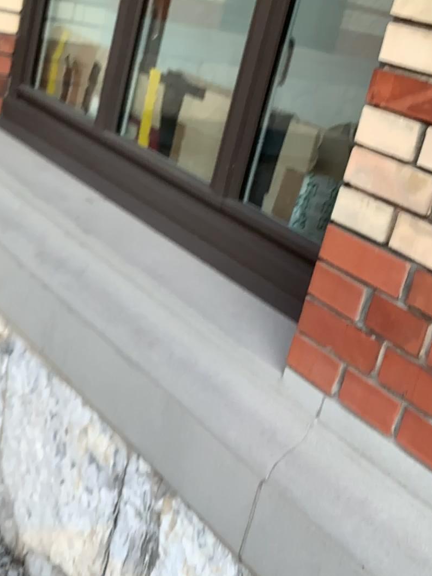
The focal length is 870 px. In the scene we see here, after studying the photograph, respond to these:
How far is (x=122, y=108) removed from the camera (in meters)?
2.52

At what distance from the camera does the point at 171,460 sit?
1.71m

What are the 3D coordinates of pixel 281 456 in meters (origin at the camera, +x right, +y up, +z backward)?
(0.11, -0.28, -1.52)

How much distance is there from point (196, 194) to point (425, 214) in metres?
0.90

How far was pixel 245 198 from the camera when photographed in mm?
2107

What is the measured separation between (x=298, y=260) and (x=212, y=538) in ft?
2.07

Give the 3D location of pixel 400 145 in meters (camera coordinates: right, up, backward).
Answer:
(0.30, 0.23, -1.39)

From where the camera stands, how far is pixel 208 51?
2.88 meters

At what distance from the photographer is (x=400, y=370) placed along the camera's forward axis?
1.41 meters

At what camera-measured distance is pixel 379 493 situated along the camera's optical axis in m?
1.42

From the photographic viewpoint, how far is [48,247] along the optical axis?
6.98ft

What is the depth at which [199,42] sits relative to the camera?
2879 millimetres

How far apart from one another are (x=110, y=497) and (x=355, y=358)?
69 centimetres

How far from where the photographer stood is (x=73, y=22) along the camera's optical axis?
2973mm

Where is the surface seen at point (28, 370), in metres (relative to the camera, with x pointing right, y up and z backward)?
(-0.45, -0.20, -2.12)
